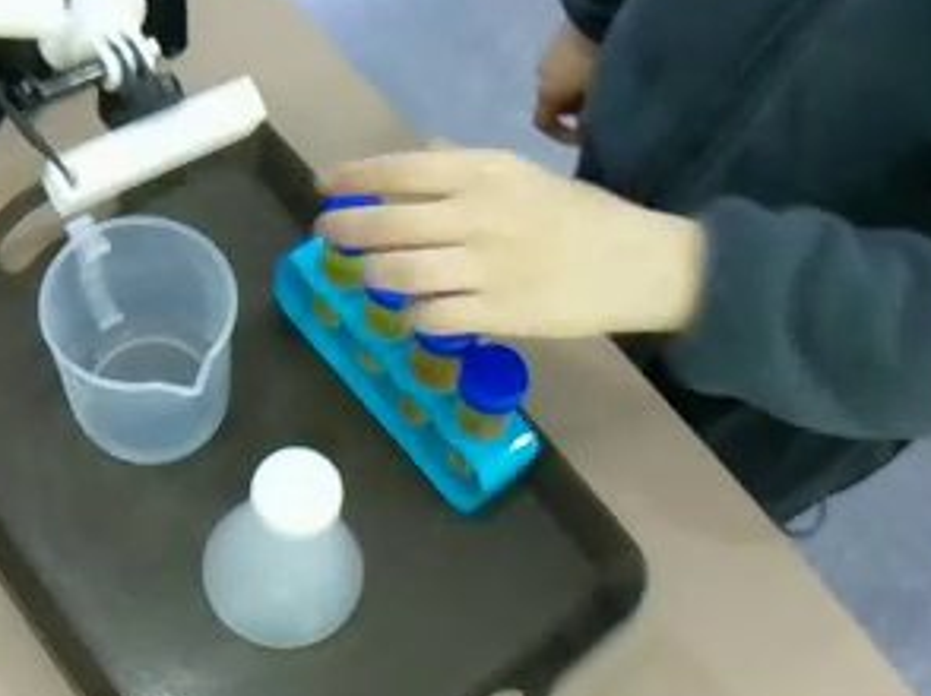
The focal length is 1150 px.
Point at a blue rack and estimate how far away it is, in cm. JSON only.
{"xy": [473, 469], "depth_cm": 59.6}
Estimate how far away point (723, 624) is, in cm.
62.3
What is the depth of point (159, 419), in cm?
55.2
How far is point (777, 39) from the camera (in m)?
0.560
